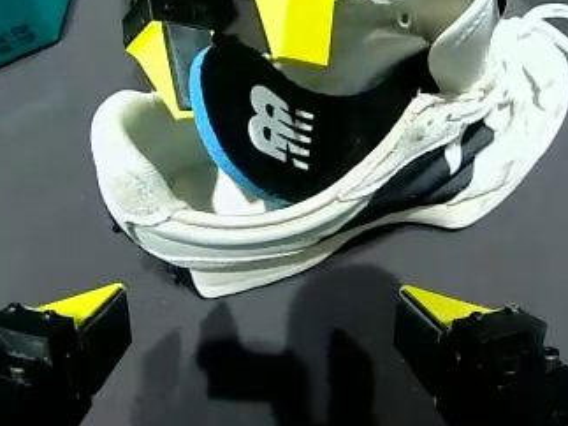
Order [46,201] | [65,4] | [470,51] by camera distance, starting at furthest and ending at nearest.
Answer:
[65,4]
[46,201]
[470,51]

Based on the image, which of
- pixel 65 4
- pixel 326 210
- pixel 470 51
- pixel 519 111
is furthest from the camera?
pixel 65 4

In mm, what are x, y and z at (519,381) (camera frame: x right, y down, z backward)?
(46, 35, -58)

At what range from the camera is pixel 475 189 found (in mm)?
174

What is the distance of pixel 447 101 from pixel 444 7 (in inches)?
1.62

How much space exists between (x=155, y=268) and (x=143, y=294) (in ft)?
0.060

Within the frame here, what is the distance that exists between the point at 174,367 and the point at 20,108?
0.858ft

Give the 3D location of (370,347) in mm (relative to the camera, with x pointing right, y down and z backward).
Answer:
(48, 76, -196)

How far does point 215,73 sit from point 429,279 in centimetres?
16.7

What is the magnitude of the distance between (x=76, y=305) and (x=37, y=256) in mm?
183

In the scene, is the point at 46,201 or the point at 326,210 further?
the point at 46,201

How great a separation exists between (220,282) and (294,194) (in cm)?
9.7

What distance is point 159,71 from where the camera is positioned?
0.114m

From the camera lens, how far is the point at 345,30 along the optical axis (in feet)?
0.462

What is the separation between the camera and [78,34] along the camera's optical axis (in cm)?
29.0

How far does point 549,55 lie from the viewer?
172 mm

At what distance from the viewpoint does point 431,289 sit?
0.202 meters

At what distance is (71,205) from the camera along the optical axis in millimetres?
235

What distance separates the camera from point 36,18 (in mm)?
254

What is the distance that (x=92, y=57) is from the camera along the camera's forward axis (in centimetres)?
27.7

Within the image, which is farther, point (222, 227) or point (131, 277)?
point (131, 277)

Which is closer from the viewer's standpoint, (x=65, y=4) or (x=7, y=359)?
(x=7, y=359)

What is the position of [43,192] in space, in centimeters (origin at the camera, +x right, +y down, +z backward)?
(-18.1, -0.9, -23.9)
